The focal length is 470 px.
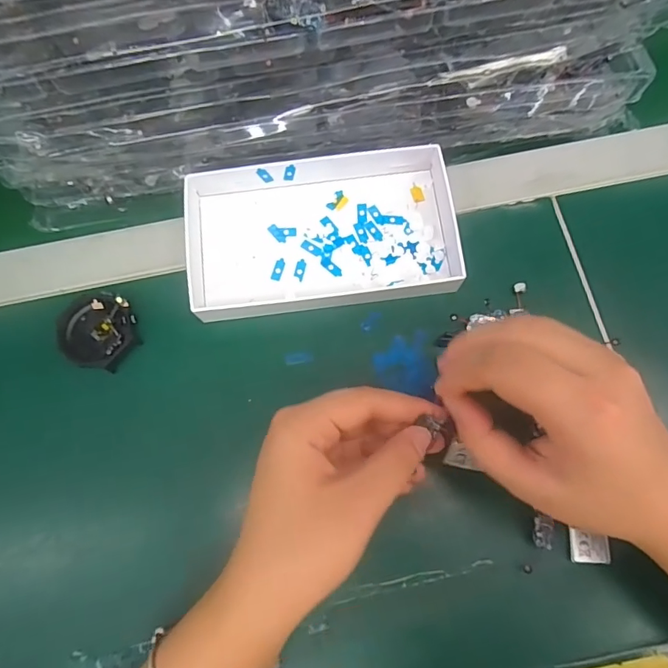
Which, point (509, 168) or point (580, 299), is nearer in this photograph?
point (580, 299)

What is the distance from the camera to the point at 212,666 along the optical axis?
19.9 cm

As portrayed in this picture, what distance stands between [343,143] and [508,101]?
0.380 ft

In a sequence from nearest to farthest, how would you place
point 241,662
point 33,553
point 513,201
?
1. point 241,662
2. point 33,553
3. point 513,201

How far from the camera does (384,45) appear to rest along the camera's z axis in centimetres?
28.3

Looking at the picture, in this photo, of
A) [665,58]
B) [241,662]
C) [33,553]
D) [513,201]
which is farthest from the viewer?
[665,58]

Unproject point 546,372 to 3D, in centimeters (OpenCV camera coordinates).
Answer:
(8.4, 1.5, 18.5)

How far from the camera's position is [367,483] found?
0.209 meters

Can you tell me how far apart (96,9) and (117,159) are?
0.316 ft

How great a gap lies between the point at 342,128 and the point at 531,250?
0.156 m

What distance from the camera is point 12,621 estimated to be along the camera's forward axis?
0.273 meters

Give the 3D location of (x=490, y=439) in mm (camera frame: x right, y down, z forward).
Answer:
(71, 48, 216)

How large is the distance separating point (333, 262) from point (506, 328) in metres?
0.151

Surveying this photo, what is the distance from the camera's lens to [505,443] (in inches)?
8.41

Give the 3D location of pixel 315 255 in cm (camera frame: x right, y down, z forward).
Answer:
(-1.3, -5.4, 32.9)

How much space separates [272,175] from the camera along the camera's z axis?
331 mm

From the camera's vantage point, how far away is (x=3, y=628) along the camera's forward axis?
0.894 feet

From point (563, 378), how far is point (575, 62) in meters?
0.250

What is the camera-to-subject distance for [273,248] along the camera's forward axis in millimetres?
332

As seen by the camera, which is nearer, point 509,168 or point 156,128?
point 156,128

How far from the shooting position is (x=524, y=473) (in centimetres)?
20.7

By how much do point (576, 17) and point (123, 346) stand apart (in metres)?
0.352

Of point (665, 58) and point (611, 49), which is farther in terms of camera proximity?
point (665, 58)
